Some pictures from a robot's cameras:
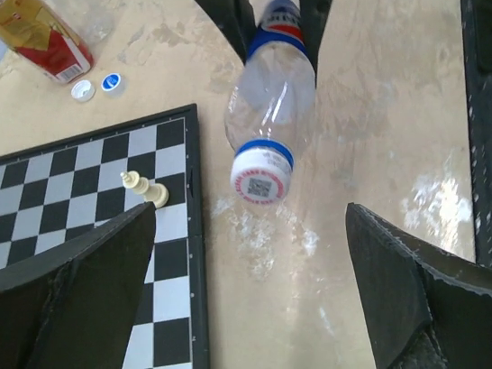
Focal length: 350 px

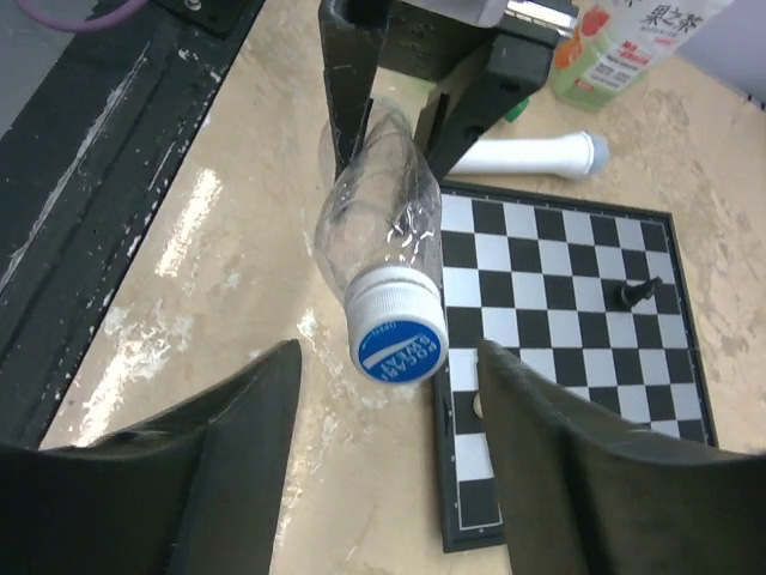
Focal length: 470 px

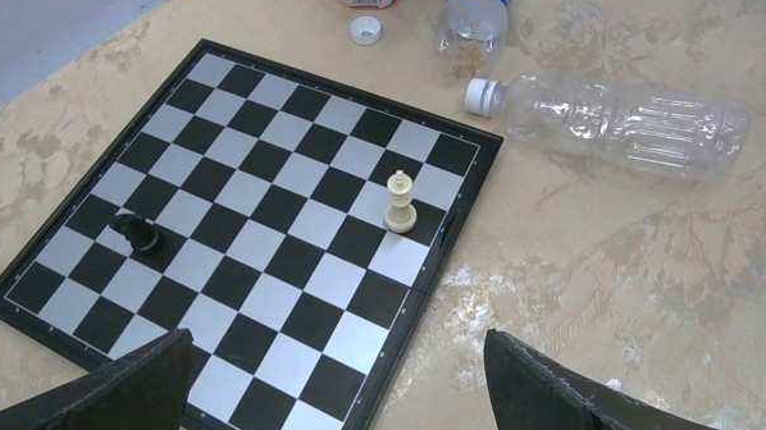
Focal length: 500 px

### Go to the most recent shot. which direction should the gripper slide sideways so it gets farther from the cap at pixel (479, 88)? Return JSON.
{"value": "left"}

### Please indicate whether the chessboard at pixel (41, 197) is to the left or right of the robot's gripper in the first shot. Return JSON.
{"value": "left"}

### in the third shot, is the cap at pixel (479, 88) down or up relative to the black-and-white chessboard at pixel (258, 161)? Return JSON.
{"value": "up"}

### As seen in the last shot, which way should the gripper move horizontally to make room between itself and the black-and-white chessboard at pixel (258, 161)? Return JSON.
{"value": "right"}

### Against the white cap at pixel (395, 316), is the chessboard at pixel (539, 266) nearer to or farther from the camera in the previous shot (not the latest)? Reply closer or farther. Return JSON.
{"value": "farther"}

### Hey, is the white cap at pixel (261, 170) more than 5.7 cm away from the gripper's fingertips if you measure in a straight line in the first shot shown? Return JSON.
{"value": false}

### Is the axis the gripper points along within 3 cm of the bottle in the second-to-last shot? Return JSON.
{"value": true}

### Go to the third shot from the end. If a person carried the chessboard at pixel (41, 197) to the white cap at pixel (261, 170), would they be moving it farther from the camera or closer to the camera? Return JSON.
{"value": "closer"}

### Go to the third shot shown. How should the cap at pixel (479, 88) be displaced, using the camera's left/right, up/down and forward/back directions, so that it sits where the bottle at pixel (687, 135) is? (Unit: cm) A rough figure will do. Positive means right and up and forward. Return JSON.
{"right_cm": 14, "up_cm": -6, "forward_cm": -6}

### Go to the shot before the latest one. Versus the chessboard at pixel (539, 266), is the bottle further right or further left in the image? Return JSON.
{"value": "left"}

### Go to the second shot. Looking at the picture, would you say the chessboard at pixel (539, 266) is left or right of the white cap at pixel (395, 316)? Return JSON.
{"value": "right"}

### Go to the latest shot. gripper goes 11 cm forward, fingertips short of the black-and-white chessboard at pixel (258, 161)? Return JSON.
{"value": true}

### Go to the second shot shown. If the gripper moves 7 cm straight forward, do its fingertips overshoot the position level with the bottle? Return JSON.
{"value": true}

